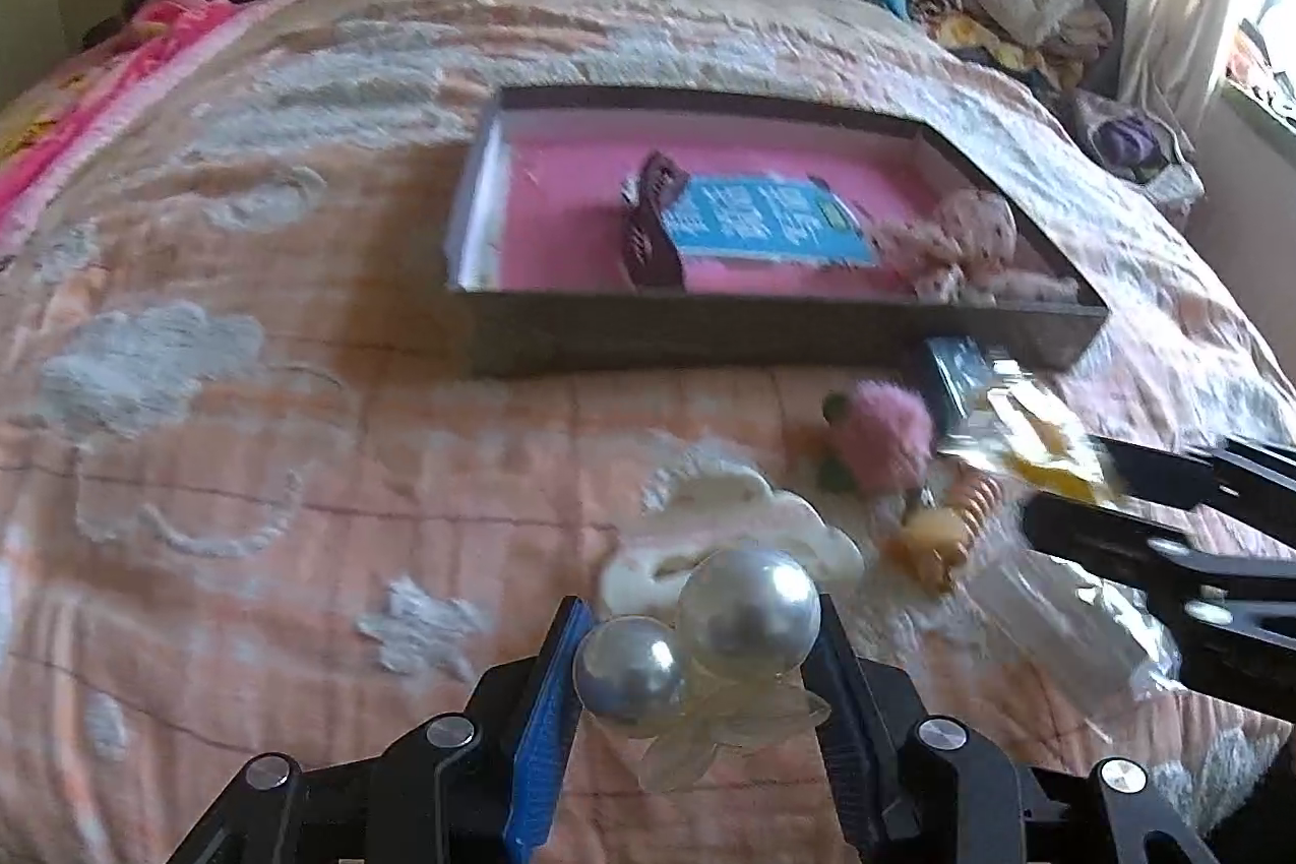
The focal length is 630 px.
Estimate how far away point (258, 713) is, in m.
0.140
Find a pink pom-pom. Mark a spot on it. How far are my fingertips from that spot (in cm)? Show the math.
Where the fingertips would meet: pixel (691, 628), depth ~ 13.1 cm
Pink pom-pom: pixel (882, 434), depth ~ 20.4 cm
Forward = object depth - fingertip depth = 20.4 - 13.1 = 7.3 cm
Right of the fingertips ~ 6.4 cm
Down from the fingertips ~ -4.5 cm
Distance = sqrt(forward**2 + right**2 + down**2) = sqrt(7.3**2 + 6.4**2 + (-4.5)**2) = 10.7 cm
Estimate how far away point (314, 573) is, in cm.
16.6
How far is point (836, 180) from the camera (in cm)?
36.5
